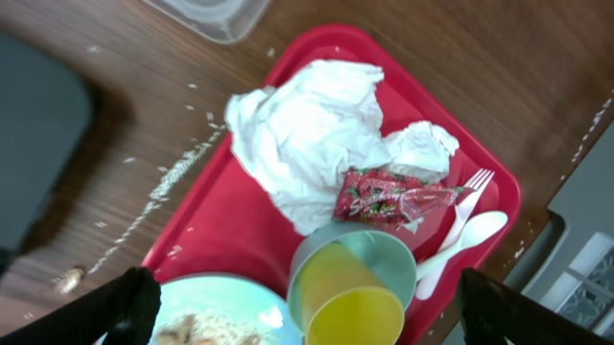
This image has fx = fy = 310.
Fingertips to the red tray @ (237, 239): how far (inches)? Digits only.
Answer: 7.8
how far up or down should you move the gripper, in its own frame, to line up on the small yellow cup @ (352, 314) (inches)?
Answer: 5.6 down
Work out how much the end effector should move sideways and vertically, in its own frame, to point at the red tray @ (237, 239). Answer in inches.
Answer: 2.5 to the left; 4.2 down
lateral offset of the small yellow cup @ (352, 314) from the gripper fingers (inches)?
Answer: 1.5 to the right
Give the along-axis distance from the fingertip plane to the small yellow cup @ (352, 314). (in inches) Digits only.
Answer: 4.1
